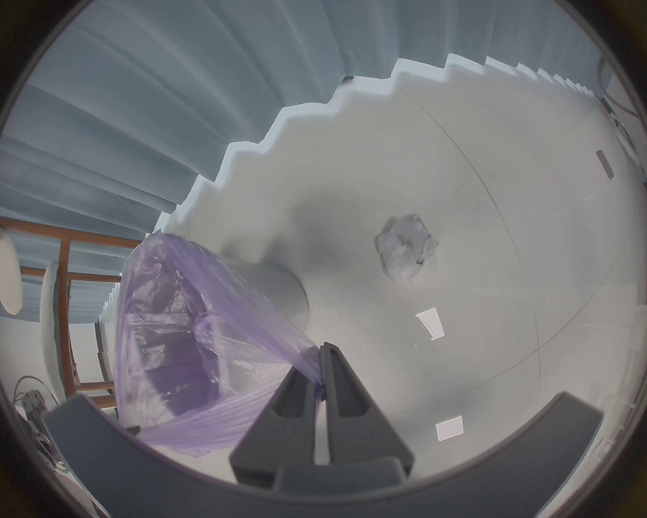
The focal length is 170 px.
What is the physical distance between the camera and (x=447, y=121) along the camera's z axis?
291 millimetres

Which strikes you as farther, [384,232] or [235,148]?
[235,148]

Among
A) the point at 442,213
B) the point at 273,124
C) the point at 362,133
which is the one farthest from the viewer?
the point at 273,124

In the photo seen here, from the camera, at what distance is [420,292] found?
279mm

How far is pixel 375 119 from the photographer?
34.7 cm

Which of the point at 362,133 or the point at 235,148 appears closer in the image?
the point at 362,133

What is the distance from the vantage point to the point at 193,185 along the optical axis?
515 mm

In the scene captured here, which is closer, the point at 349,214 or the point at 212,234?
the point at 349,214

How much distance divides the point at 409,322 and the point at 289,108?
0.635 meters

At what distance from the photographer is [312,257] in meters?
0.354

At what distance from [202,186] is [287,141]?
35.0cm

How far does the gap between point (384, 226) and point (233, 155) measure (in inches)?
20.10

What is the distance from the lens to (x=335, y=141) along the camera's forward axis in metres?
0.366

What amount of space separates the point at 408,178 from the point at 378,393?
0.424 m

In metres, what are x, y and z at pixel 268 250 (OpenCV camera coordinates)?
(-0.125, -0.019, 0.389)

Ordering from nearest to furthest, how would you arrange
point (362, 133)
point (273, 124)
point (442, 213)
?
point (442, 213) < point (362, 133) < point (273, 124)

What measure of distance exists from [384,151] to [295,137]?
23.6 cm

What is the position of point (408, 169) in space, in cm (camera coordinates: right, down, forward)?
(17.4, -18.1, 31.0)

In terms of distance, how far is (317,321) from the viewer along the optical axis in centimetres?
33.2

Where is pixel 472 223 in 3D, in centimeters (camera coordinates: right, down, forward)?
(28.1, -6.7, 26.2)

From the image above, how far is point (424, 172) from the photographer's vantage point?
0.299 m

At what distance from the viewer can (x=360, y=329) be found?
304mm

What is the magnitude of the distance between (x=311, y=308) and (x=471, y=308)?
0.986 feet
